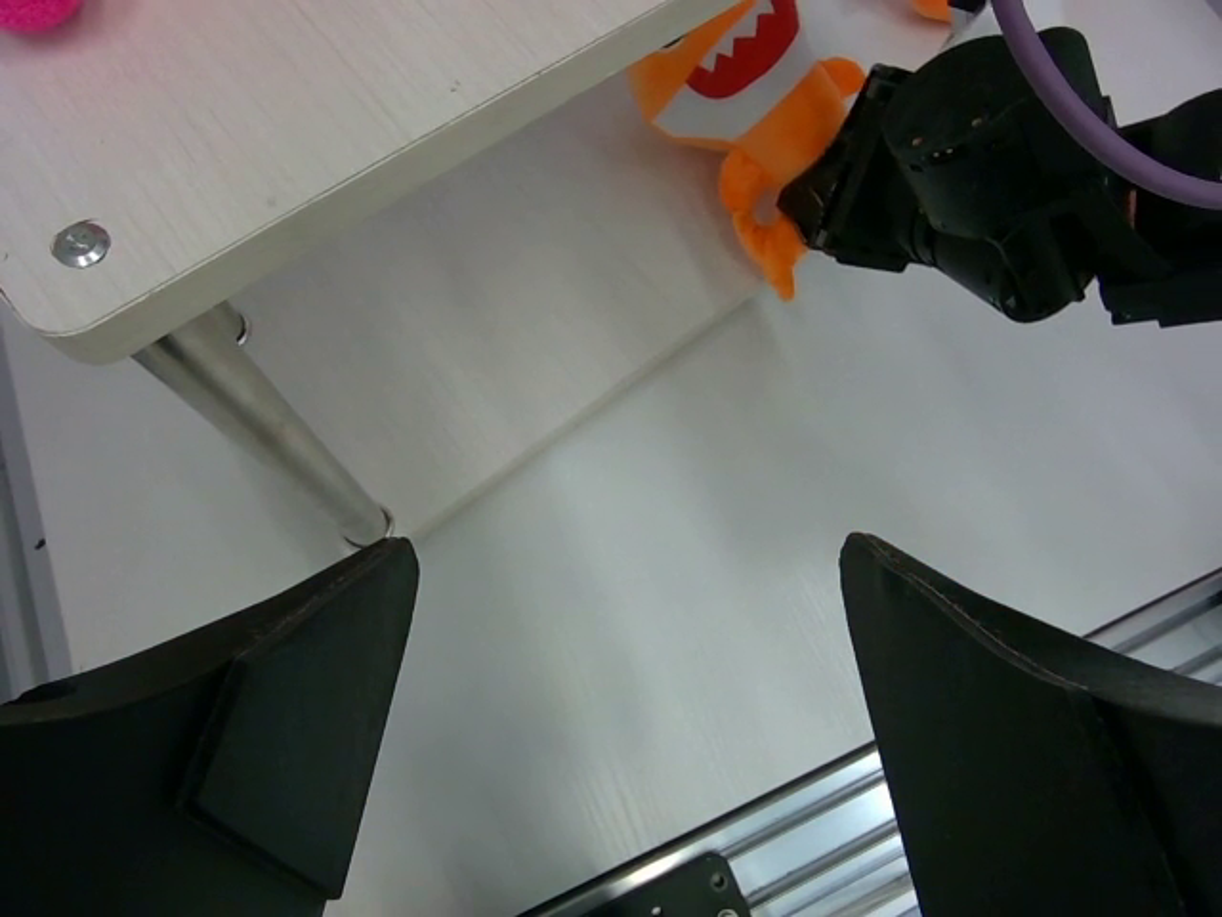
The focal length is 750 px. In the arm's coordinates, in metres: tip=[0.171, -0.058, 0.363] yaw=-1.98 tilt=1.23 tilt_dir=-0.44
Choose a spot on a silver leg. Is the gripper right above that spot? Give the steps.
Silver leg: at (197, 362)
Where the gripper would land: (586, 681)
Gap right in the image ≈ -0.113 m
Gap up in the image ≈ 0.060 m
Image right, in the arm's axes = (cos(yaw), sin(yaw)) = (cos(-1.98), sin(-1.98)) = (-0.398, -0.917)
Image up, in the arm's axes = (-sin(yaw), cos(yaw)) = (0.917, -0.398)
Move = gap right · image right + gap up · image up = -0.113 · (-0.398, -0.917) + 0.060 · (0.917, -0.398) = (0.100, 0.080) m
Target = tip + move = (0.171, -0.058) + (0.100, 0.080) = (0.271, 0.022) m
Length of the move = √(0.100² + 0.080²) = 0.128 m
Lined up (within 0.02 m)? 0.128 ≥ 0.02, so no
